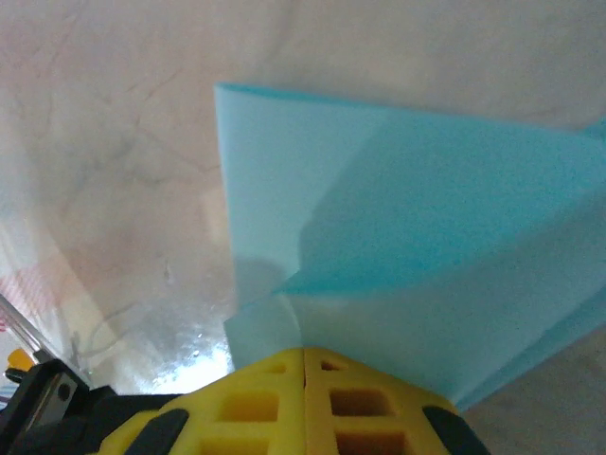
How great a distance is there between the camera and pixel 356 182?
6.8cm

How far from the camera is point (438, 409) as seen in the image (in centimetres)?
6.2

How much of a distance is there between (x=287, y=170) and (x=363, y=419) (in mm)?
48

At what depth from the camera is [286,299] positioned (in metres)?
0.09

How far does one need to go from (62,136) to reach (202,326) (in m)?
0.09

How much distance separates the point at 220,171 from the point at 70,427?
91 mm

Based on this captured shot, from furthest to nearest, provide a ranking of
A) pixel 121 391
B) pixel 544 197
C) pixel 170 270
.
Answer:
pixel 121 391, pixel 170 270, pixel 544 197

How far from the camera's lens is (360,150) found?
0.07 m

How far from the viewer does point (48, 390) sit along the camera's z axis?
0.446 ft

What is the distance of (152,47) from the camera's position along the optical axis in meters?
0.09

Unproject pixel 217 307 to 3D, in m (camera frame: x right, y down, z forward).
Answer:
(-0.026, 0.025, 0.120)

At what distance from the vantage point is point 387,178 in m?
0.06

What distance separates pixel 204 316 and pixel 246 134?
7.2 cm

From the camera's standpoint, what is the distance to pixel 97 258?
0.18 m

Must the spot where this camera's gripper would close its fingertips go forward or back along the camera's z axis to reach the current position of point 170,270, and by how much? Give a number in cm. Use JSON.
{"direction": "forward", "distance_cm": 3.7}

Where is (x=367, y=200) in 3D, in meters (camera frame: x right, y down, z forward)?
(0.013, -0.005, 0.067)

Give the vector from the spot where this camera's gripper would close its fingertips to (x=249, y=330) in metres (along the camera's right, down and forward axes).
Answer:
(-0.016, -0.005, 0.017)

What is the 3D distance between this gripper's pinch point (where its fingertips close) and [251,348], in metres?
0.03

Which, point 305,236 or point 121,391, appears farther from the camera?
point 121,391

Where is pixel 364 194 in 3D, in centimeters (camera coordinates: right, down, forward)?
(1.2, -0.6, 6.8)

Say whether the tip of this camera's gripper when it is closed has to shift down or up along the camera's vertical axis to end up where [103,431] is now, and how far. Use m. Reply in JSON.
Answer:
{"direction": "down", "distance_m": 0.025}

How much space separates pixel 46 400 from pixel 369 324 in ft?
0.41

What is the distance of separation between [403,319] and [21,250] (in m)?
0.31

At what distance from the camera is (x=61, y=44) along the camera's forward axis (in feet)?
0.38

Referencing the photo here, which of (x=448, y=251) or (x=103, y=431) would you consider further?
(x=103, y=431)

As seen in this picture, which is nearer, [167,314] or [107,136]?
[107,136]

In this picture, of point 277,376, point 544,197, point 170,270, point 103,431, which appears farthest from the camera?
point 170,270
